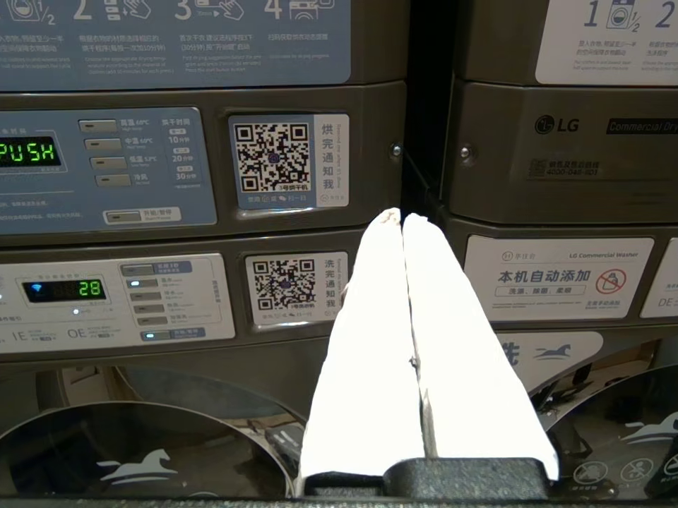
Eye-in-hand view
Question: What's the camera's distance to the control panels at (58, 170)?
A) 606 mm
B) 163 mm
C) 392 mm
D) 253 mm
Answer: C

Question: So how far away from us is point (639, 264) in this picture?
A) 251 mm
B) 475 mm
Answer: B

Question: what's the real distance point (133, 365) to the control panels at (58, 170)
A) 117 mm
B) 221 mm
C) 417 mm
D) 788 mm
Answer: B

Question: What distance is point (133, 365) from the camera at?
A) 253 mm
B) 505 mm
Answer: B

Question: Straight-line distance, point (346, 85) to point (167, 440)?
A) 346 mm
B) 489 mm
Answer: B

Question: what is distance between point (639, 264) and point (160, 248)
A) 484 mm
B) 977 mm
Answer: A

Question: Point (160, 248) is how far from the camera?
A) 228 mm
B) 435 mm
Answer: B

Question: What's the camera's distance to point (346, 85)?
A) 383 mm
B) 785 mm
C) 187 mm
Answer: A

